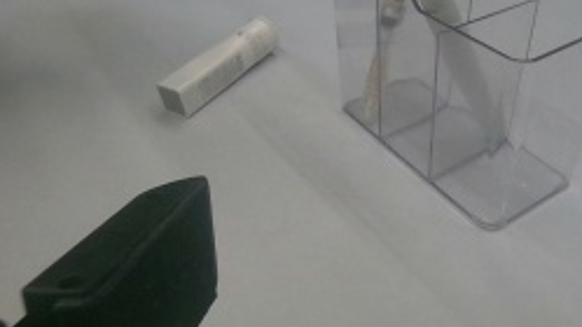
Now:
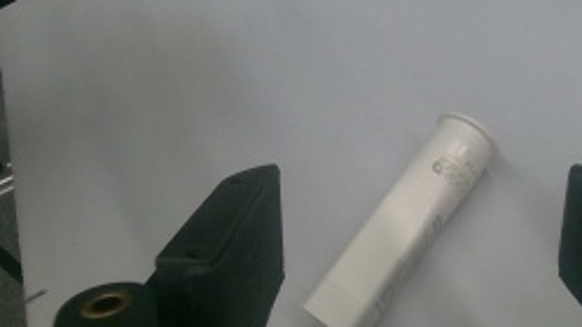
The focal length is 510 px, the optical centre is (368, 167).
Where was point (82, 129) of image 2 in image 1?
[13, 51]
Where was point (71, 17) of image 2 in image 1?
[7, 6]
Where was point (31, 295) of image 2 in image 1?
out of view
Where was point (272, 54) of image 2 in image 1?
[150, 19]
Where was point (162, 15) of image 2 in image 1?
[76, 5]
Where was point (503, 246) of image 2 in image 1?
[275, 79]
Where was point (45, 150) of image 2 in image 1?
out of view
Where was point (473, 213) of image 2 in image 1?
[261, 70]
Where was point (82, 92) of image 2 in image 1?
[14, 36]
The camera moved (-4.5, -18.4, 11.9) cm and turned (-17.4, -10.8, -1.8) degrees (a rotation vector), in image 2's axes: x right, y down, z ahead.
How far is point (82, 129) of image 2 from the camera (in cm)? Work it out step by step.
Match in image 1: (13, 51)
Lens distortion: small
With the camera's turn undone = (13, 51) rotated by (17.4, 10.8, 1.8) degrees = (115, -116)
Shift in y = -116 - 129 = -245 px
Pixels from centre = -116 - 167 = -283 px
Depth = (focal length * move down - pixels from centre * move ahead) / shift = (510 * (-18.4) - (-283) * 11.9) / (-245) = (-9384 - (-3367.7)) / (-245) = -6016.3 / (-245) = 24.6 cm
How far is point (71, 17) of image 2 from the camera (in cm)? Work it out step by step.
Match in image 1: (7, 6)
Lens distortion: small
With the camera's turn undone = (7, 6) rotated by (17.4, 10.8, 1.8) degrees = (102, -168)
Shift in y = -168 - 17 = -185 px
Pixels from centre = -168 - 167 = -335 px
Depth = (focal length * move down - pixels from centre * move ahead) / shift = (510 * (-18.4) - (-335) * 11.9) / (-185) = (-9384 - (-3986.5)) / (-185) = -5397.5 / (-185) = 29.2 cm
